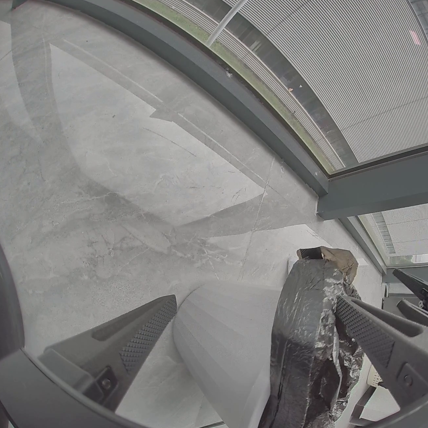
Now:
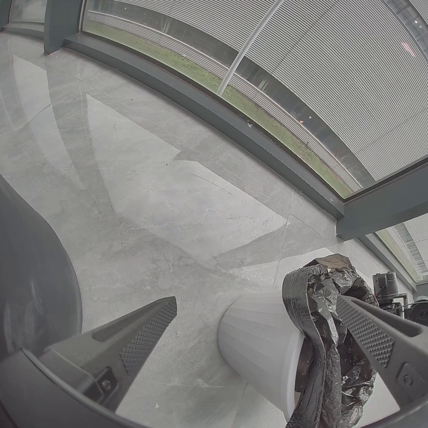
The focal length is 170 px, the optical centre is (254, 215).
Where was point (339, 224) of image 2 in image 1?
[321, 201]
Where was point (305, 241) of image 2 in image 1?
[282, 219]
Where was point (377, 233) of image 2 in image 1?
[359, 216]
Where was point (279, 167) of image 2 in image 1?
[260, 129]
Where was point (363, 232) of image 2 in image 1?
[345, 214]
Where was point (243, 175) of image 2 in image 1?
[214, 134]
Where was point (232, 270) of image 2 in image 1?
[190, 253]
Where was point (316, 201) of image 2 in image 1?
[299, 174]
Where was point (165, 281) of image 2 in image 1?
[106, 269]
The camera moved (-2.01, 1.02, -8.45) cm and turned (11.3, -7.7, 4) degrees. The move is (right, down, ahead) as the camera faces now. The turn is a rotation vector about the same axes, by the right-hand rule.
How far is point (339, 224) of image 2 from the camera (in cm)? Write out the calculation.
Match in image 1: (321, 201)
Lens distortion: too large to triangulate
Depth by eye ~ 67.6 cm
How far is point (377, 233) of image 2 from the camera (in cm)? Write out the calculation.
Match in image 1: (359, 216)
Lens distortion: too large to triangulate
Depth by eye ~ 80.8 cm
